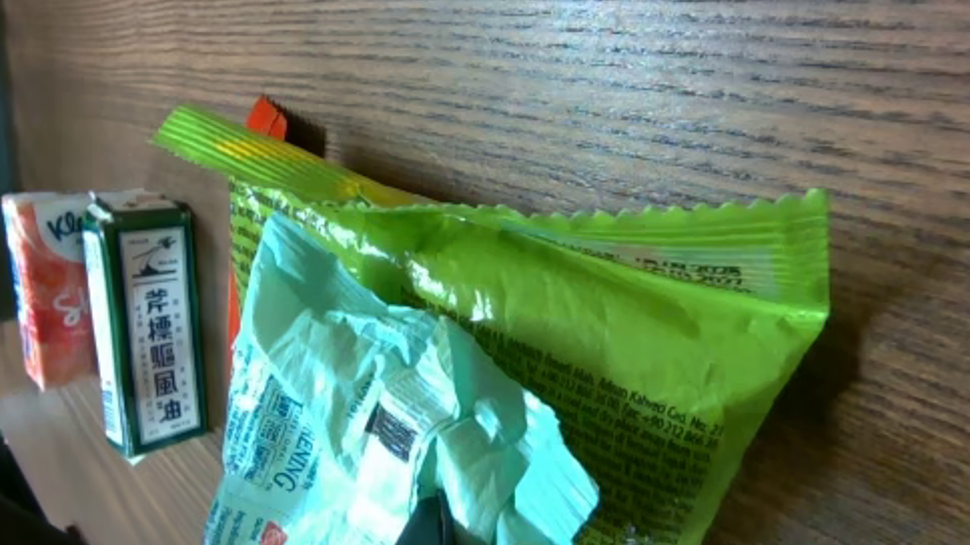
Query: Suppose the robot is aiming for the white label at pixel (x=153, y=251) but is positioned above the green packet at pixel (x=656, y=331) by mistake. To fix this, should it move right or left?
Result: left
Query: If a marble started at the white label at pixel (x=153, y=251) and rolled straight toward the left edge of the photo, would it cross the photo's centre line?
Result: no
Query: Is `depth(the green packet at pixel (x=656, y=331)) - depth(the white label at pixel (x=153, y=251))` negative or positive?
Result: negative
